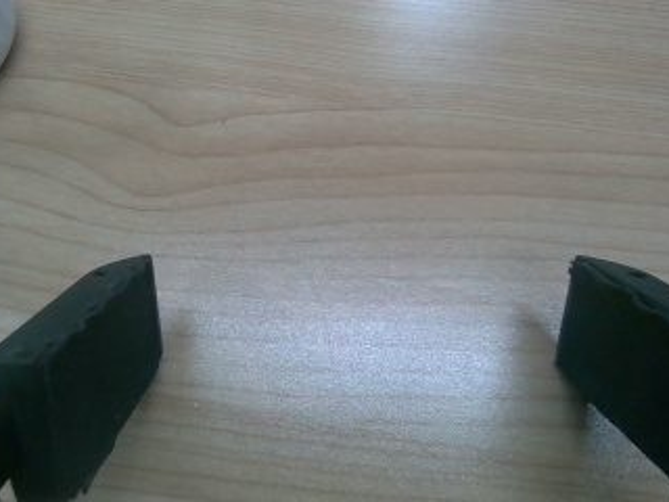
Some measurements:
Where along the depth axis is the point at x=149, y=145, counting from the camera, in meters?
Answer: Around 0.13 meters.
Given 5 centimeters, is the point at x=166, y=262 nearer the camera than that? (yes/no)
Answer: no
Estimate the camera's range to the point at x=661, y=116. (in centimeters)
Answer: The point at x=661, y=116 sits about 14 centimeters away.
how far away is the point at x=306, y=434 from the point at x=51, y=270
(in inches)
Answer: 3 inches or so.
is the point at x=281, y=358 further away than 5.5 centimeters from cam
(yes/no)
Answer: yes
